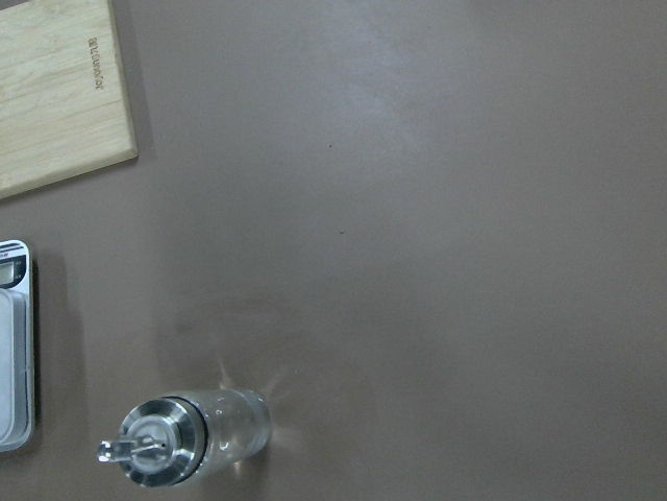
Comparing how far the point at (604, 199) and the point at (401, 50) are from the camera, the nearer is the point at (604, 199).
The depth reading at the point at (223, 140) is 51.9 centimeters.
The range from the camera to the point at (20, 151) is 52.0 centimeters.
